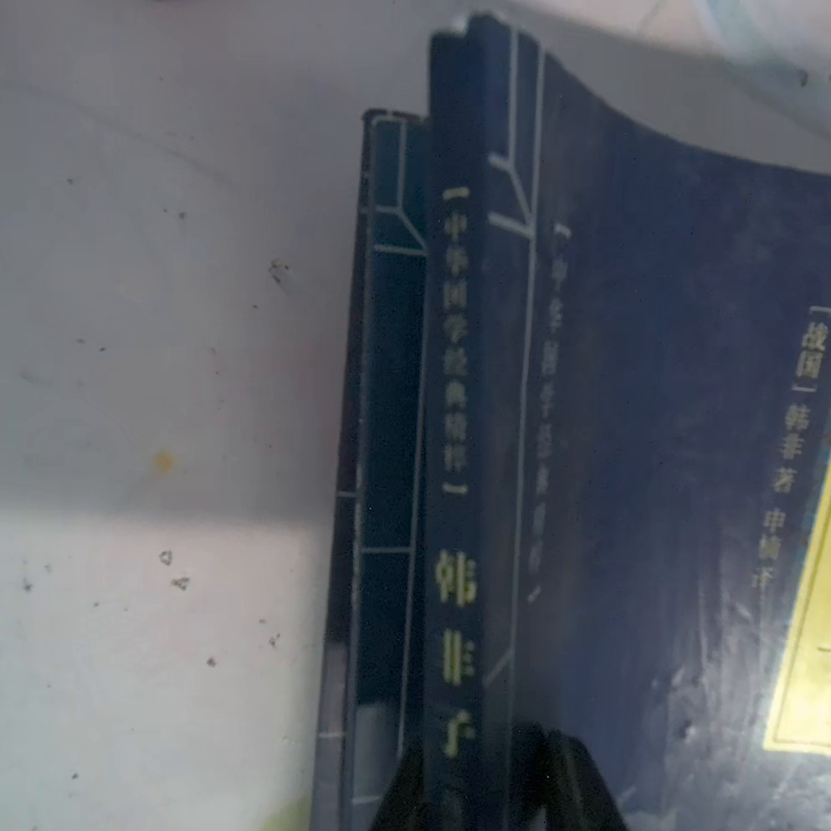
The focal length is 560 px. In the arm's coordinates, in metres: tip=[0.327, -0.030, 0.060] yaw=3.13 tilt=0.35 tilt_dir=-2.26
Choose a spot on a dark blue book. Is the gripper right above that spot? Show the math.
Dark blue book: pixel (773, 384)
Going straight down, the gripper lands at: (491, 745)
Error right in the picture ≈ 0.054 m
Error up in the picture ≈ 0.055 m
Picture right, in the arm's axes = (cos(yaw), sin(yaw)) = (cos(3.13), sin(3.13)) = (-1.000, 0.012)
Picture up, in the arm's axes = (-sin(yaw), cos(yaw)) = (-0.012, -1.000)
Move = error right · picture right + error up · picture up = 0.054 · (-1.000, 0.012) + 0.055 · (-0.012, -1.000) = (-0.055, -0.054) m
Target = tip + move = (0.327, -0.030) + (-0.055, -0.054) = (0.272, -0.084) m
Distance to move = √((-0.055)² + (-0.054)²) = 0.077 m
Lined up (within 0.02 m)? 0.077 ≥ 0.02, so no
